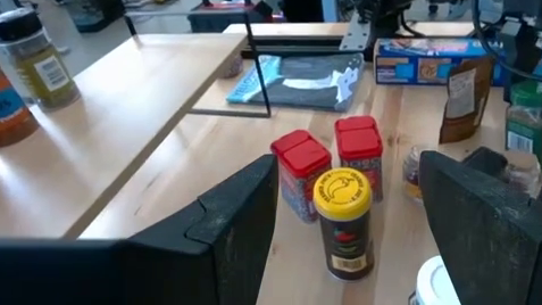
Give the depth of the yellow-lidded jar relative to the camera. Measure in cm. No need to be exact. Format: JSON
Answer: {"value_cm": 30}
